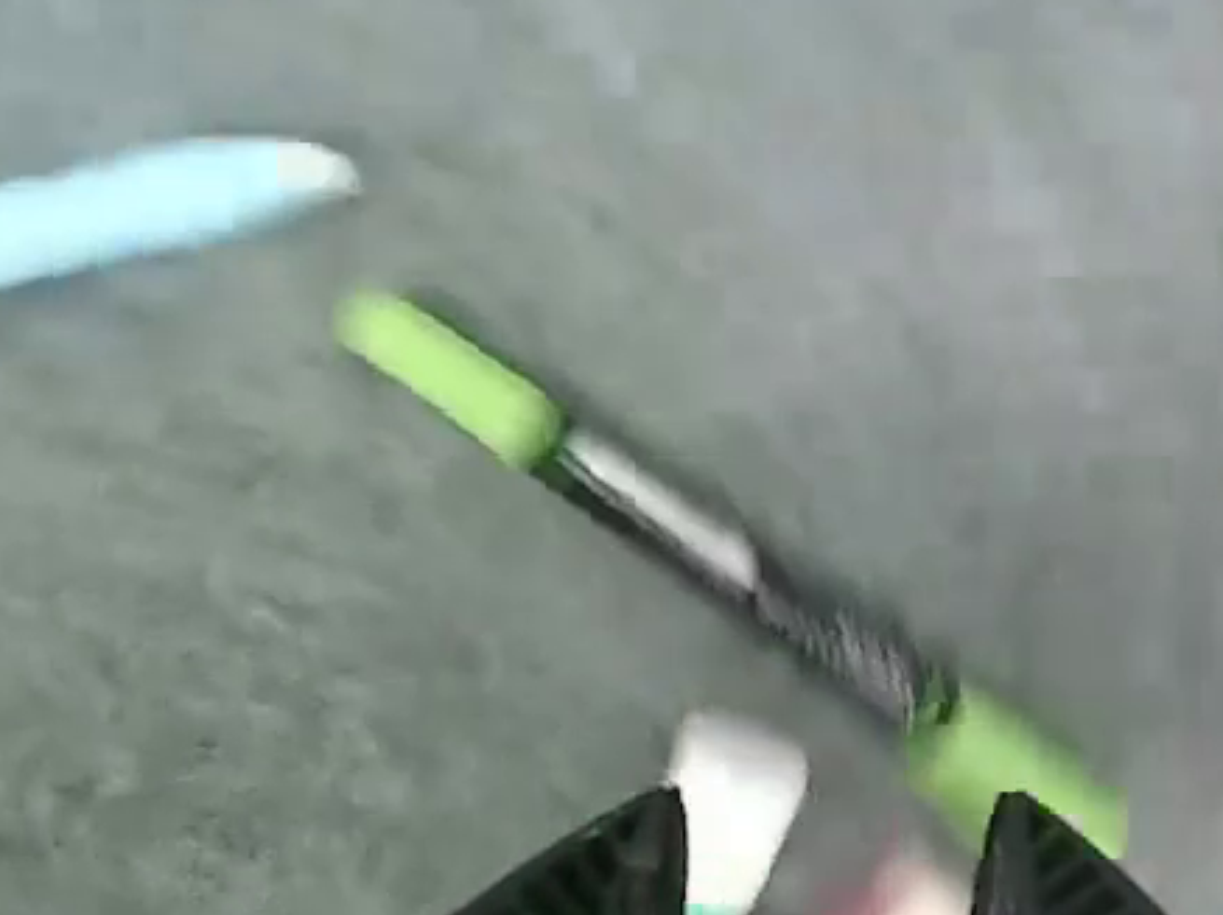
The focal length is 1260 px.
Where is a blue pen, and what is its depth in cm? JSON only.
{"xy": [74, 219], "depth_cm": 15.2}
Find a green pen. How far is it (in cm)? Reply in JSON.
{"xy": [712, 549], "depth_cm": 18.1}
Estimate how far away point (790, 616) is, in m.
0.185
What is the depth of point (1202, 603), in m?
0.208
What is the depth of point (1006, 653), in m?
0.205
